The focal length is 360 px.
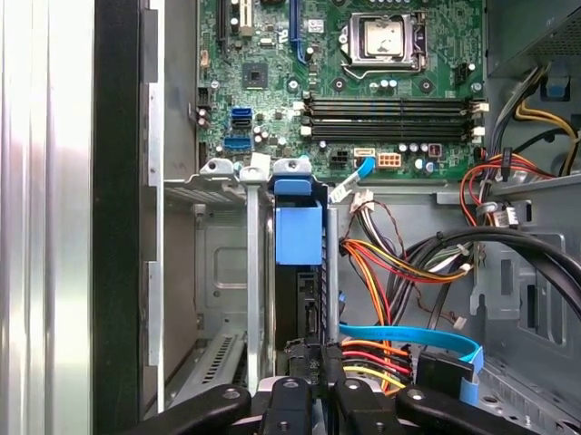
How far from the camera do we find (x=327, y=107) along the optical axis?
30.1 centimetres

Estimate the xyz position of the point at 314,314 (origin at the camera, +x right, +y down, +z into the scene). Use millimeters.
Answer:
(11, 44, 170)

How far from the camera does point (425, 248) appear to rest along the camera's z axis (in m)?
0.267

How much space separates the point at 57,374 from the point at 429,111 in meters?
0.401

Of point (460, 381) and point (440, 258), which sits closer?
point (460, 381)

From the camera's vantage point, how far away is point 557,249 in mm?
208

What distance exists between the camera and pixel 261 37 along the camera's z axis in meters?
0.308

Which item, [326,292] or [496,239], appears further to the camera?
[496,239]

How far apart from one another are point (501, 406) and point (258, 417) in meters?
0.186

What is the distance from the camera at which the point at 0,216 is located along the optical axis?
31.8 centimetres

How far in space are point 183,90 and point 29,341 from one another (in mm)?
261

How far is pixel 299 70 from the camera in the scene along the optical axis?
0.308 meters

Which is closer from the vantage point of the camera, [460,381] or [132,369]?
[460,381]

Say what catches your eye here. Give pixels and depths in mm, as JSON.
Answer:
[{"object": "disk", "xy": [299, 273], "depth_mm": 169}]

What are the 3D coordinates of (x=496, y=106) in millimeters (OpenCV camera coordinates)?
(184, -104, 319)

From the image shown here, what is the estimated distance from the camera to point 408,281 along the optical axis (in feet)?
0.865

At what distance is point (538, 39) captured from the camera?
25.7cm

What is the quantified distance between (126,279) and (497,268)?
251mm
